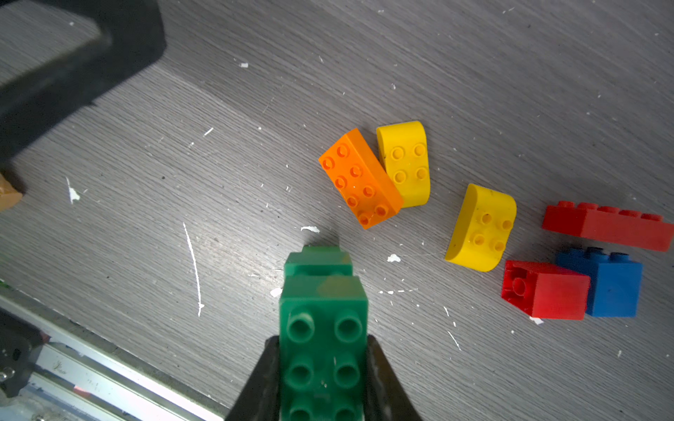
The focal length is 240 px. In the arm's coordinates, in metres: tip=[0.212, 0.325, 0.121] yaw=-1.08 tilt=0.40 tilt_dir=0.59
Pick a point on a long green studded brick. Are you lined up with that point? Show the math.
Long green studded brick: at (324, 301)
Going straight down, the gripper lands at: (326, 347)
Gap right in the image ≈ 0.000 m
Gap up in the image ≈ 0.025 m
Image right, in the arm's axes = (cos(yaw), sin(yaw)) = (cos(-1.08), sin(-1.08)) = (0.471, -0.882)
Image up, in the arm's axes = (-sin(yaw), cos(yaw)) = (0.882, 0.471)
Move = gap right × image right + gap up × image up = 0.000 × (0.471, -0.882) + 0.025 × (0.882, 0.471) = (0.022, 0.012) m
Goal = tip + move = (0.212, 0.325) + (0.022, 0.012) = (0.234, 0.337) m
Length of the move = √(0.022² + 0.012²) = 0.025 m
Lined up (within 0.02 m)? 0.025 ≥ 0.02, so no
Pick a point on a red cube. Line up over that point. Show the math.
Red cube: at (546, 290)
Going straight down, the gripper lands at: (326, 347)
Gap right in the image ≈ 0.156 m
Gap up in the image ≈ -0.006 m, ignoring height (the point only appears above the landing spot because of the viewpoint)
Image right, in the arm's axes = (cos(yaw), sin(yaw)) = (cos(-1.08), sin(-1.08)) = (0.471, -0.882)
Image up, in the arm's axes = (-sin(yaw), cos(yaw)) = (0.882, 0.471)
Move = gap right × image right + gap up × image up = 0.156 × (0.471, -0.882) + (-0.006) × (0.882, 0.471) = (0.068, -0.140) m
Goal = tip + move = (0.212, 0.325) + (0.068, -0.140) = (0.280, 0.185) m
Length of the move = √(0.068² + (-0.140)²) = 0.156 m
Already lined up (within 0.02 m)? 0.156 ≥ 0.02, so no
